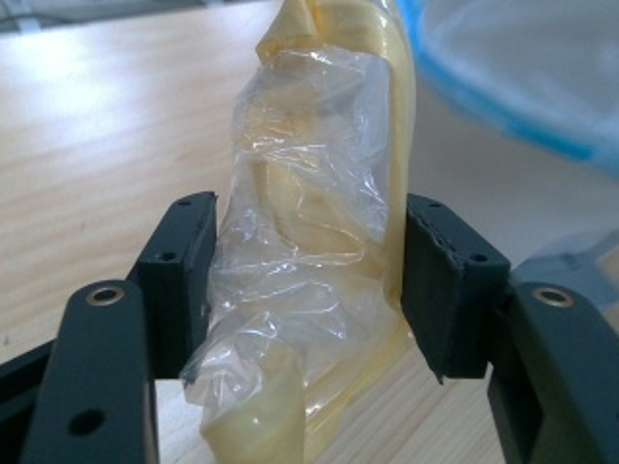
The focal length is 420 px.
From the camera's viewpoint, the farther of the point at [476, 28] and the point at [364, 107] is the point at [476, 28].
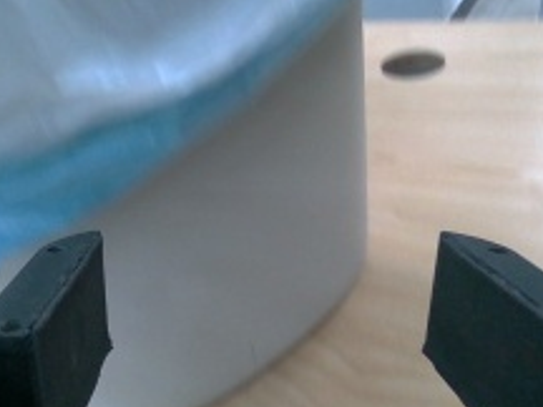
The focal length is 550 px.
From the camera's viewpoint, the farther of the point at [255, 114] and the point at [49, 36] is the point at [255, 114].
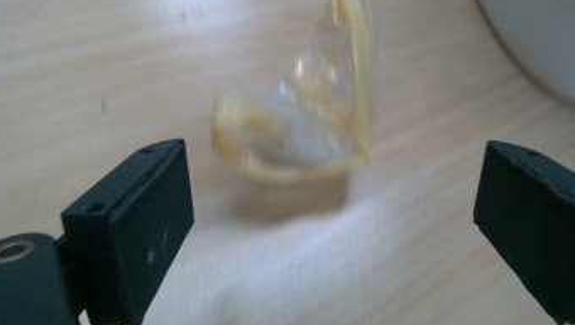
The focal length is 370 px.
From the camera's viewpoint, the farther of the point at [423, 207] and the point at [374, 14] is the point at [374, 14].
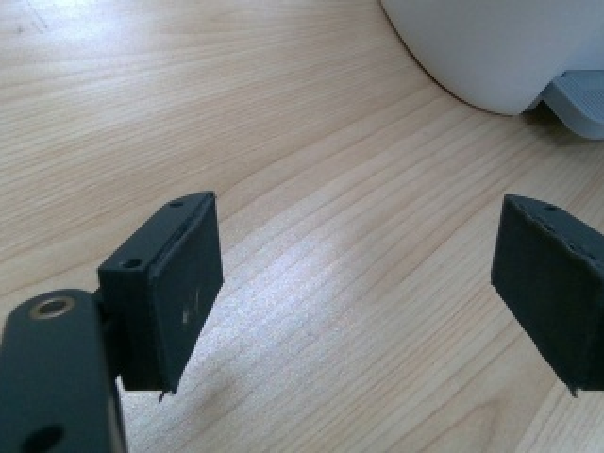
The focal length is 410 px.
From the camera's viewpoint, the farther of the point at [393, 344] and the point at [138, 336] is the point at [393, 344].
